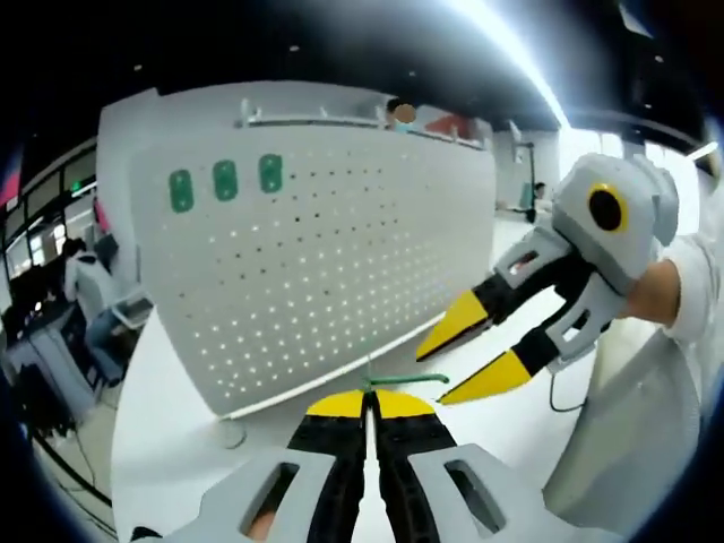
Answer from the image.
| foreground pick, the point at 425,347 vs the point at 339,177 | the point at 425,347 |
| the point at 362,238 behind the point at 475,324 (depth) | 21.7 cm |
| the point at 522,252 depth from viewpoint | 13.0 cm |
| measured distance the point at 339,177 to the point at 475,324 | 24.6 cm |
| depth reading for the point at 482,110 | 333.1 cm |
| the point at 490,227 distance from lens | 56.7 cm |
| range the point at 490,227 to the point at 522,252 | 50.8 cm |
